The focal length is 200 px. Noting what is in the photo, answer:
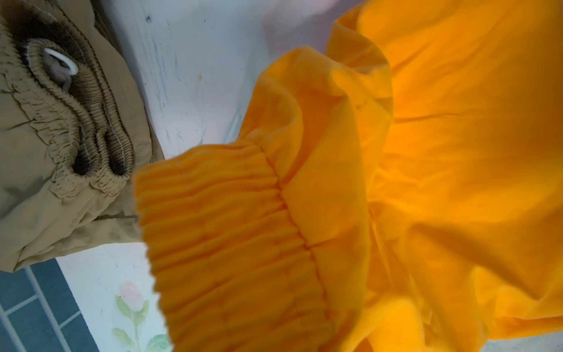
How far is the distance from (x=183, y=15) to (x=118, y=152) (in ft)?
0.471

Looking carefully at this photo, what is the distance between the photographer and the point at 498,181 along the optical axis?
0.530ft

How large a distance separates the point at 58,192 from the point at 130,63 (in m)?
0.138

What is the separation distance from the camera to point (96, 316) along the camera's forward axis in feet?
1.004

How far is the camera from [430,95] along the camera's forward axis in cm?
16.2

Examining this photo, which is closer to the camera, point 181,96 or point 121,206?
point 181,96

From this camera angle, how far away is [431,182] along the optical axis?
174 mm

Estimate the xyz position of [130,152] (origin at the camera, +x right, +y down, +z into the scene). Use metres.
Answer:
(-0.154, -0.038, 0.211)

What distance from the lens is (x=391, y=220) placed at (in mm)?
184

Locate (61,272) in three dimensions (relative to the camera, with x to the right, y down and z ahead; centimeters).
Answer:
(-32.5, 11.7, 29.9)

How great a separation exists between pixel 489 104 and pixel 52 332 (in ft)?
2.070

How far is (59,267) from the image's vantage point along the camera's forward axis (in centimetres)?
29.8

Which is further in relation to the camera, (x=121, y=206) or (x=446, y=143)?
(x=121, y=206)

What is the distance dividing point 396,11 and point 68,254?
44.6cm

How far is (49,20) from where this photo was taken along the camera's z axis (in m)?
0.176

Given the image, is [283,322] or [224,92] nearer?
[283,322]

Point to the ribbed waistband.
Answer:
[232, 232]

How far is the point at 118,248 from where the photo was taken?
266 mm
